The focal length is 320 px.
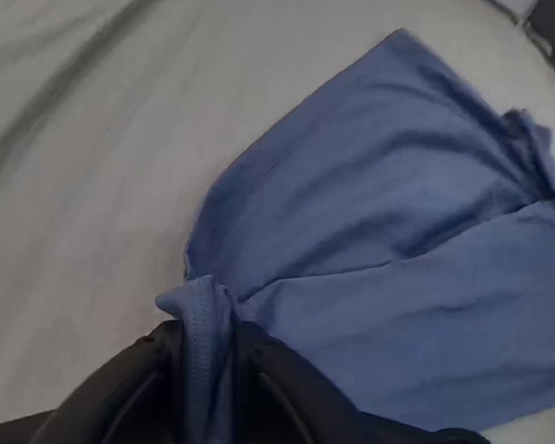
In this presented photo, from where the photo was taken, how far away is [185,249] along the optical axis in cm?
14.9

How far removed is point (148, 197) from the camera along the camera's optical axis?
15.4 cm

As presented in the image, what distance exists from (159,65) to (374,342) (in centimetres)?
22.4

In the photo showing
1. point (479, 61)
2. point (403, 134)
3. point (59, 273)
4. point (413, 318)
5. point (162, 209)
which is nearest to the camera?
point (59, 273)

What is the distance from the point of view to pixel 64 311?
0.117 m

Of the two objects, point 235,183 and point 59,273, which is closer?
point 59,273

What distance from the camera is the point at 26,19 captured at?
183 millimetres

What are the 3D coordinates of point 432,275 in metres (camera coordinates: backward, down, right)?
(-0.192, 0.035, 0.099)

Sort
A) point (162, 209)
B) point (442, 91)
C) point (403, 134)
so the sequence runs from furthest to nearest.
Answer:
1. point (442, 91)
2. point (403, 134)
3. point (162, 209)

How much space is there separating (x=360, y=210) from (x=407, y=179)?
54 mm

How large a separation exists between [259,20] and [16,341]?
0.309 metres

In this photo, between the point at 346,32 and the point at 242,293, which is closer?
the point at 242,293

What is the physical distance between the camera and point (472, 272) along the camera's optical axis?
0.665 ft

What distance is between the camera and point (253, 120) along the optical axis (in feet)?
0.661

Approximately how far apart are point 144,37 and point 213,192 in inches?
5.96

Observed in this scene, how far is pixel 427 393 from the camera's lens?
0.530 feet

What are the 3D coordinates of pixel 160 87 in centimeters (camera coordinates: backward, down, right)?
(-19.0, -8.9, -7.5)

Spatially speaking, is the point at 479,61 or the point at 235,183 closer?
the point at 235,183

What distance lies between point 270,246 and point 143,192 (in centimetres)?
7.2

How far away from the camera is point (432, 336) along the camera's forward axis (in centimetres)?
17.8

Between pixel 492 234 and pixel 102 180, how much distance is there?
274 mm

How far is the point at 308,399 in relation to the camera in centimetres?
7.0

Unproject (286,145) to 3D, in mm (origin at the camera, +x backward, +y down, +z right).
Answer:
(-199, -48, 6)
